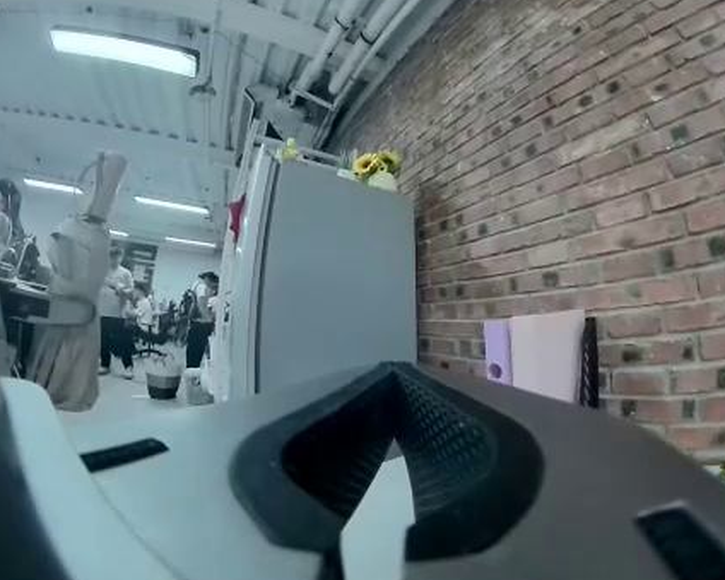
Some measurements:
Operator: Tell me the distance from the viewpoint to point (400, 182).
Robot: I'd estimate 112.4 centimetres.
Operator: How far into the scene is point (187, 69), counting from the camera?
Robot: Estimated at 120.5 centimetres.
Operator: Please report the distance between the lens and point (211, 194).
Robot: It's about 401.4 centimetres away.
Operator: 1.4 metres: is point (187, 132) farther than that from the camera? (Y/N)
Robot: Y
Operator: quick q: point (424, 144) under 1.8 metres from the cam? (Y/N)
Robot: Y
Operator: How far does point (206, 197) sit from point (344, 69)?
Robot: Somewhere around 384.4 centimetres.
